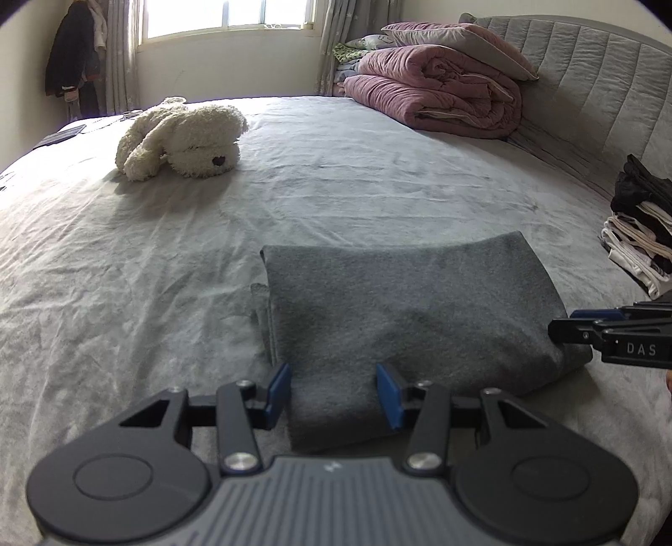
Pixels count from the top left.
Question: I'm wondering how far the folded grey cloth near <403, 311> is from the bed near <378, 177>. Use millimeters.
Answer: About 350 millimeters.

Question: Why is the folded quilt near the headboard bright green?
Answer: The folded quilt is actually a dusty pink or mauve colour, not bright green.

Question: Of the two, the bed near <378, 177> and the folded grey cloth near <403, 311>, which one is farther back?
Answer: The bed is farther.

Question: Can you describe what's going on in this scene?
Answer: A robot's gripper is poised over a bed in a bright bedroom, with a piece of folded fabric lying in front of it. Bedding is piled up near the headboard, a soft toy rests towards the far side, and clothes hang in the corner by a window. Part of another black device reaches in from the right.

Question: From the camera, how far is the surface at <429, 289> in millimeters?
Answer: 219 millimeters from the camera.

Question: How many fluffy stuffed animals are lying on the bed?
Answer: There is one fluffy stuffed animal on the bed.

